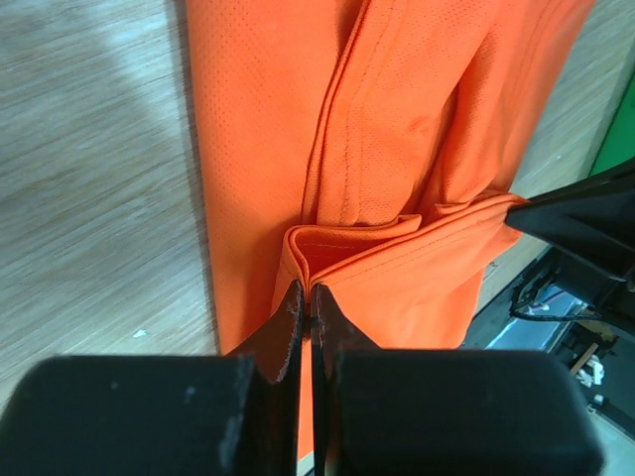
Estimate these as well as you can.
Where along the depth axis is the point at (181,143), counting from the camera?
(a) 19.0 cm
(b) 12.3 cm
(c) 29.4 cm

(b)

Compute the depth of the point at (530,67) in camera coordinates.
(a) 21.7 cm
(b) 5.8 cm
(c) 3.0 cm
(d) 11.3 cm

(a)

What depth does the camera see the point at (202,19) at?
(a) 6.5 cm
(b) 10.3 cm

(b)

Given the point at (48,282) and the point at (275,181), return the one closer to the camera.
(a) the point at (48,282)
(b) the point at (275,181)

(a)

Please tell me the depth of the point at (331,182) as seen from the camera.
(a) 16.0 cm
(b) 8.7 cm
(c) 29.4 cm

(a)

How far from the camera would you say the point at (620,324) is?
(a) 62.0 cm
(b) 43.9 cm

(b)

